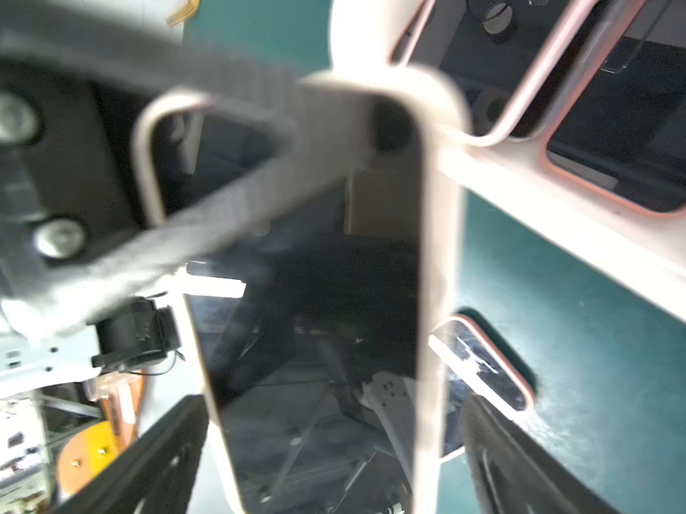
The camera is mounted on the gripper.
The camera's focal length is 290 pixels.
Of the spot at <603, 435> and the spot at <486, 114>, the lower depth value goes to the spot at <486, 114>.
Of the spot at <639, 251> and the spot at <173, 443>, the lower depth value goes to the spot at <173, 443>.
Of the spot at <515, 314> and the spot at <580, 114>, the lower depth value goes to the spot at <580, 114>.
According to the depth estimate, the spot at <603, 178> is 17 cm from the camera.
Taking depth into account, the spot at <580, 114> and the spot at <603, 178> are 4 cm apart.
